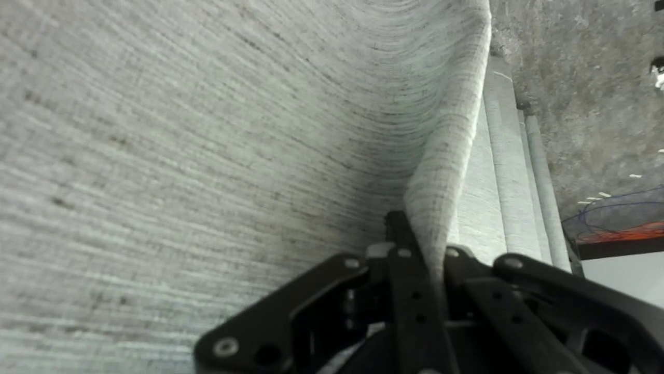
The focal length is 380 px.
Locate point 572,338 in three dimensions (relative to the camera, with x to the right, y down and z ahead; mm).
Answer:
(66, 41, 105)

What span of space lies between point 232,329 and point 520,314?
0.069m

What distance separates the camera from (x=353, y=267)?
118mm

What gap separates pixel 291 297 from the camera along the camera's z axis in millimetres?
103

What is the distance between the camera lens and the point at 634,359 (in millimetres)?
93

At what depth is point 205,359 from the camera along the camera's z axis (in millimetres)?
82

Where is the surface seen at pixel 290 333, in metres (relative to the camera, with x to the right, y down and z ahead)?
(-0.011, 0.035, 0.093)

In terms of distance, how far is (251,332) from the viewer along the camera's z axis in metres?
0.091

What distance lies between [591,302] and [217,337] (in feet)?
0.315

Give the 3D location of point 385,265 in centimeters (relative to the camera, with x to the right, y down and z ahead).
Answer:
(1.7, 2.6, 12.8)

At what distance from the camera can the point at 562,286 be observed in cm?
10.7

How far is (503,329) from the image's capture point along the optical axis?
8.5 cm

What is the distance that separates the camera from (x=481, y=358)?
0.279 ft

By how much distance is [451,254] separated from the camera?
0.417 feet

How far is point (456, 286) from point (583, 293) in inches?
1.32

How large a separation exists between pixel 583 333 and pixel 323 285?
7.1cm

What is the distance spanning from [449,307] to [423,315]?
0.088 feet

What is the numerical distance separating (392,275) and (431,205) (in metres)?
0.045
